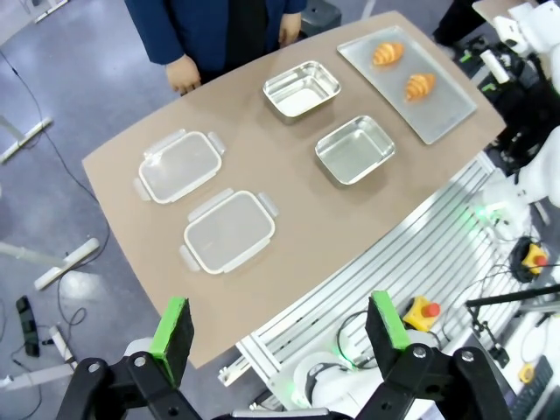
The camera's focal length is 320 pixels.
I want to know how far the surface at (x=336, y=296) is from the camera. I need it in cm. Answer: approximately 81.2 centimetres
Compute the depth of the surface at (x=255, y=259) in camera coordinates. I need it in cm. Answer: approximately 68.9 centimetres
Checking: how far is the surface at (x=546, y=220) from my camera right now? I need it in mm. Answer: approximately 1816 millimetres
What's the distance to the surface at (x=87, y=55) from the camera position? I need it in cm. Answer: approximately 186.0 centimetres
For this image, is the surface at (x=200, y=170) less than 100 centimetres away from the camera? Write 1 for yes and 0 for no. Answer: 1
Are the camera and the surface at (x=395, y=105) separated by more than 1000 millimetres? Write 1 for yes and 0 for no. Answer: 0
